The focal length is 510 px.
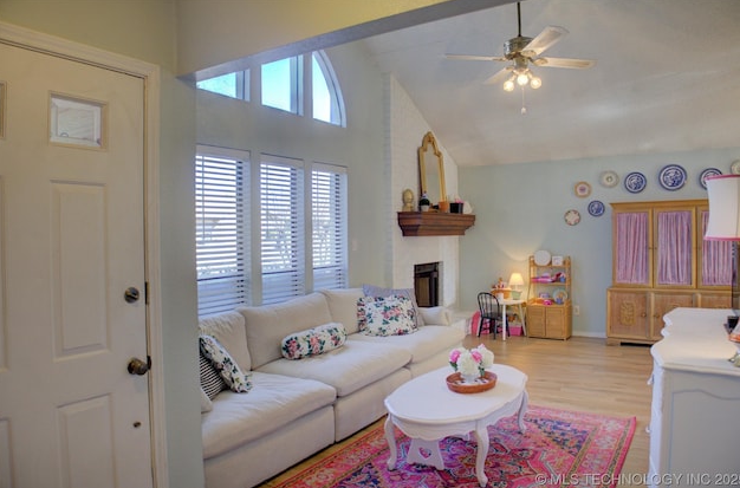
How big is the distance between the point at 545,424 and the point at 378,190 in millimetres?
3002

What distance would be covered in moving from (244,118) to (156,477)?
2695 mm

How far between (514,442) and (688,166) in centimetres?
464

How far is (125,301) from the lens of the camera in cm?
204

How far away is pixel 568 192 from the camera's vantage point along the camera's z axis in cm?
687

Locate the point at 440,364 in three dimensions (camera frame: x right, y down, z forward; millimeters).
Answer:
(660, 1131, 4759)

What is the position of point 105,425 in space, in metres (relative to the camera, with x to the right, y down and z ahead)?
(-1.03, 0.71, 1.98)

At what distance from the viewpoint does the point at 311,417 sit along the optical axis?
3191 mm

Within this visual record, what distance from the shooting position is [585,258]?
6759 millimetres

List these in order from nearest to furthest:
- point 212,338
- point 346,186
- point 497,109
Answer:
point 212,338, point 346,186, point 497,109

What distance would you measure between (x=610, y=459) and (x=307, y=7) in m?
3.02

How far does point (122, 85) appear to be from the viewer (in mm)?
2019

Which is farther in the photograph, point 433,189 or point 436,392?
point 433,189

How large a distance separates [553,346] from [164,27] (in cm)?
556

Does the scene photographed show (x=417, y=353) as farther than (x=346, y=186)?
No

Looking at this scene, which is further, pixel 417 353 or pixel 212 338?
pixel 417 353

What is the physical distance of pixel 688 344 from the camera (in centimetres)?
232

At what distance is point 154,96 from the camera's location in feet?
6.93

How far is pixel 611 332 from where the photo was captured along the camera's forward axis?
20.5 feet

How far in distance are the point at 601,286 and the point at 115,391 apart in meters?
6.19

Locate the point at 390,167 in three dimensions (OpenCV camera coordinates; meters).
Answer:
(0.23, -0.87, 5.74)

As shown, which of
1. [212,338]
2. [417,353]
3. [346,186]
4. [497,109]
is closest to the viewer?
[212,338]

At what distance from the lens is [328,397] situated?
3.27m
